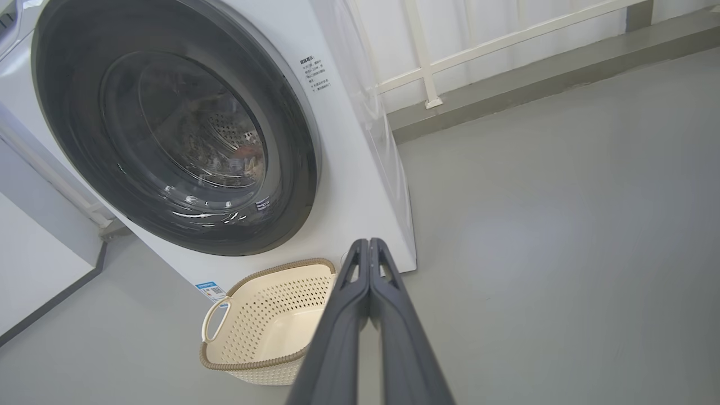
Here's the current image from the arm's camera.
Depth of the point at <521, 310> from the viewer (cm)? 46.9 cm
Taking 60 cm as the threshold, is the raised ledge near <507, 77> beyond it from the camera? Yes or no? yes
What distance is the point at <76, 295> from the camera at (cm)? 131.0 cm
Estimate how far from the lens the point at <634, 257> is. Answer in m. 0.461 m
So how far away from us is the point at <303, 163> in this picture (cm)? 41.4 cm
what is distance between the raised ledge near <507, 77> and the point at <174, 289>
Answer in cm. 154.0 cm
